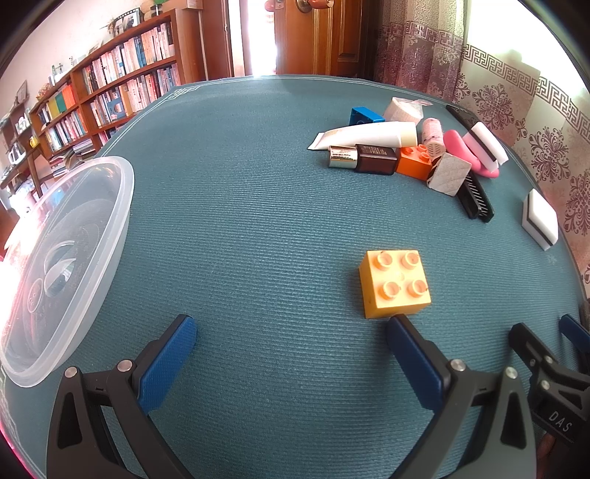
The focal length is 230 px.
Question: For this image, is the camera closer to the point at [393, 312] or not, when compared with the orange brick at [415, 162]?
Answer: Yep.

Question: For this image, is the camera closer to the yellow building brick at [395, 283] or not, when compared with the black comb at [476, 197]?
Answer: Yep.

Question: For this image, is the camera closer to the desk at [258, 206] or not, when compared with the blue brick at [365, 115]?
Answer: Yep.

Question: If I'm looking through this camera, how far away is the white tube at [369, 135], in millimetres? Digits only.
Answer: 168

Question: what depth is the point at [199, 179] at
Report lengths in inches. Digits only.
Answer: 6.9

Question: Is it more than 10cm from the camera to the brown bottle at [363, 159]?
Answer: Yep.

